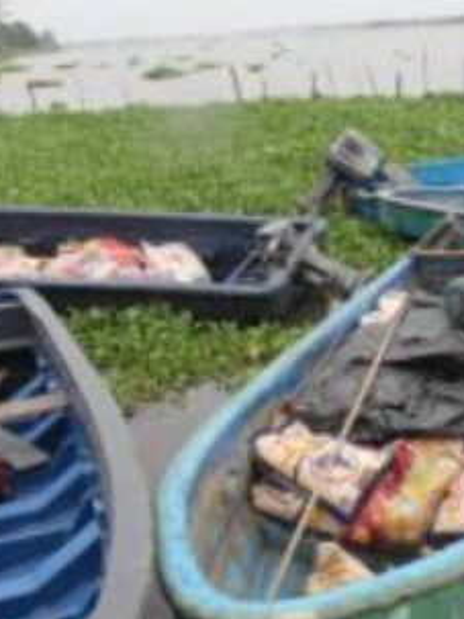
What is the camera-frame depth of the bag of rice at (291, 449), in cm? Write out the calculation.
Edges: (254, 451), (330, 439)
True span parallel to the image plane ≈ 39.3 cm
Apparent span = √((330 - 254)² + (451 - 439)²) = 77 px
Focal length ≈ 1250 px
Depth = focal length · true span / apparent span = 1250 · 39.3 / 77 = 638.0 cm
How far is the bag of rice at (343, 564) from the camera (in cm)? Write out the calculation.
Edges: (306, 576), (374, 576)
True span parallel to the image plane ≈ 30.1 cm
Apparent span = 374 - 306 = 68 px
Depth = focal length · true span / apparent span = 1250 · 30.1 / 68 = 553.3 cm
